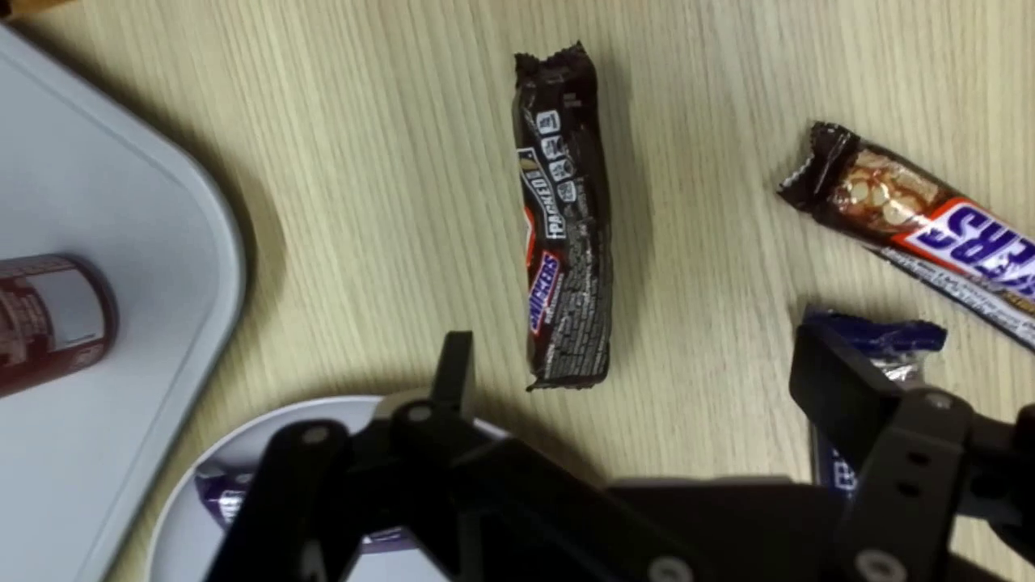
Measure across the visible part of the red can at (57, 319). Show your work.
Physical size ~ 5.5 cm
Opposite edges: (57, 255), (57, 377)
Size in pixels = 377 - 255 = 122 px
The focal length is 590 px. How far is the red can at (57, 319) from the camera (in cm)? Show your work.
Depth = focal length * physical size / size in pixels = 590 * 5.5 / 122 = 26.6 cm
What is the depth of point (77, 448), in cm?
30.0
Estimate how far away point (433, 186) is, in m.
0.243
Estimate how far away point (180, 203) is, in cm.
26.4
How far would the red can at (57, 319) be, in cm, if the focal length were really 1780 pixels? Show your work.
Depth = focal length * physical size / size in pixels = 1780 * 5.5 / 122 = 80.2 cm
